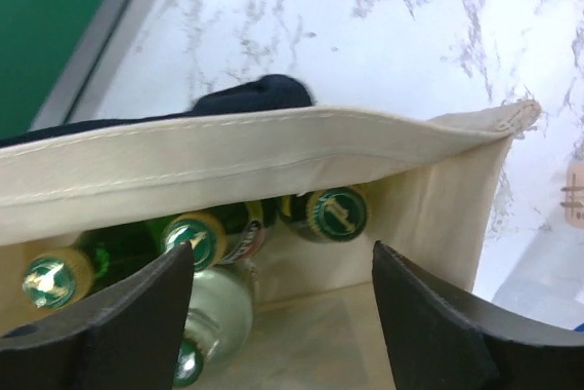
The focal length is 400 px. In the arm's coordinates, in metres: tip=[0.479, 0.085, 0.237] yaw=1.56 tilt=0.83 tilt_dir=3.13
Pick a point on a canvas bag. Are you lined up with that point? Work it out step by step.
Canvas bag: at (310, 377)
Where the gripper would land if it went straight down: (283, 222)
Gap right in the picture ≈ 0.016 m
Gap up in the picture ≈ -0.091 m
Picture right, in the arm's axes = (cos(yaw), sin(yaw)) = (cos(1.56), sin(1.56)) = (0.011, 1.000)
Picture up, in the arm's axes = (-sin(yaw), cos(yaw)) = (-1.000, 0.011)
Move = gap right × picture right + gap up × picture up = 0.016 × (0.011, 1.000) + (-0.091) × (-1.000, 0.011) = (0.091, 0.015) m
New position = tip + move = (0.479, 0.085) + (0.091, 0.015) = (0.570, 0.100) m
Distance to move = √(0.091² + 0.015²) = 0.092 m
Lined up (within 0.02 m)? 0.092 ≥ 0.02, so no
